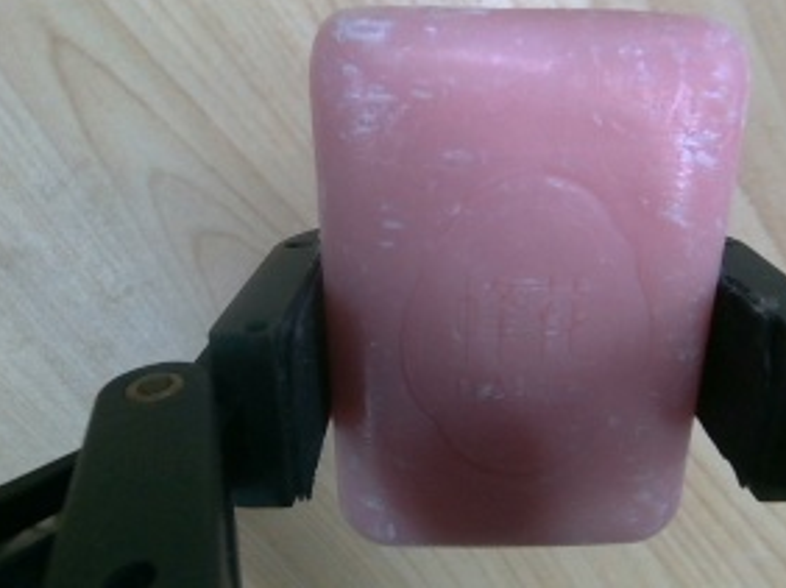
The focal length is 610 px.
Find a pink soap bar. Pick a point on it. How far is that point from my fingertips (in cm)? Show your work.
Where the fingertips would meet: pixel (517, 288), depth: about 11.2 cm
Pink soap bar: pixel (530, 129), depth: about 5.9 cm
Ahead = object depth - fingertip depth = 5.9 - 11.2 = -5.3 cm
Right of the fingertips: about -0.3 cm
Down from the fingertips: about -1.9 cm
Total distance = sqrt(ahead^2 + right^2 + down^2) = sqrt((-5.3)^2 + (-0.3)^2 + (-1.9)^2) = 5.6 cm
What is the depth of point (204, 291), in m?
0.13
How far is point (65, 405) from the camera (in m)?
0.14
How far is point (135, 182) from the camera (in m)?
0.13
